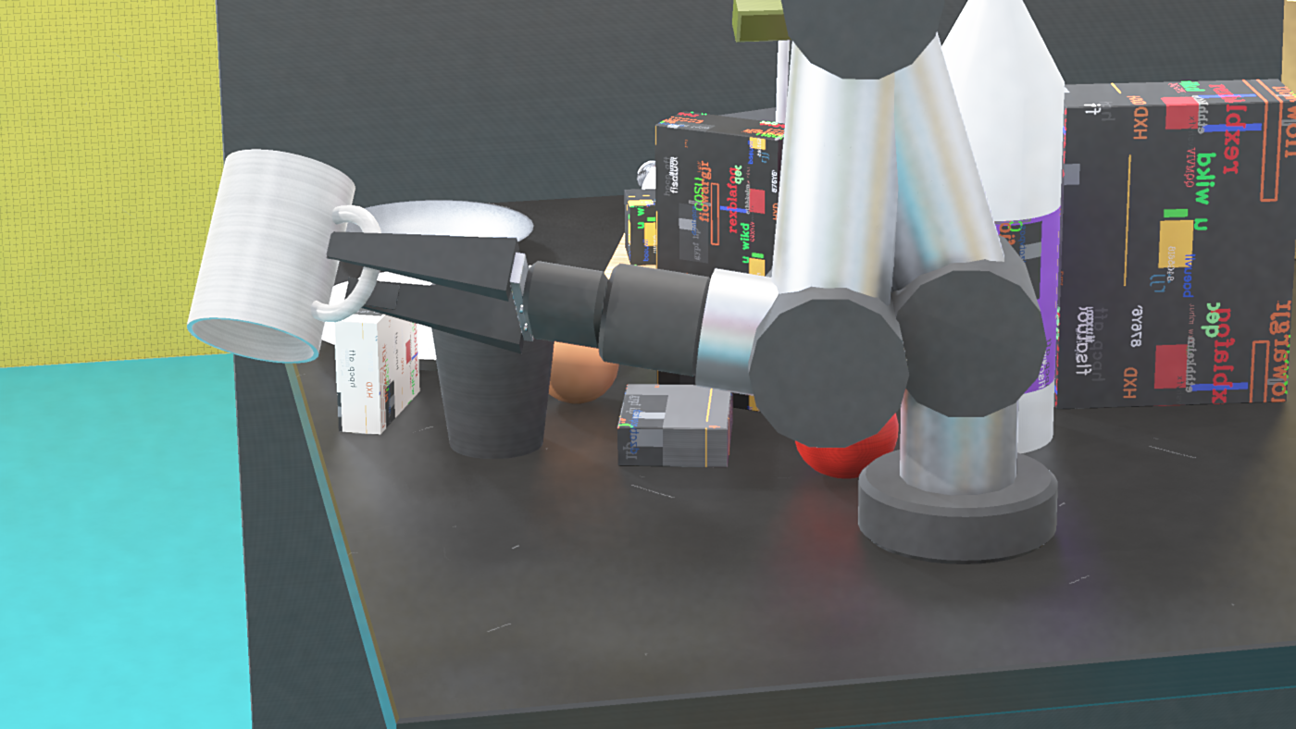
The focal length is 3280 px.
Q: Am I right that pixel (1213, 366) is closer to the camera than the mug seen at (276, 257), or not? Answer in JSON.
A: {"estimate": false}
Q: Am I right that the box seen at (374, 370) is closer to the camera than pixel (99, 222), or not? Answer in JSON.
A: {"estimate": true}
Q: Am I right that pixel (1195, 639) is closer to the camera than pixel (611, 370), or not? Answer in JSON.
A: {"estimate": true}
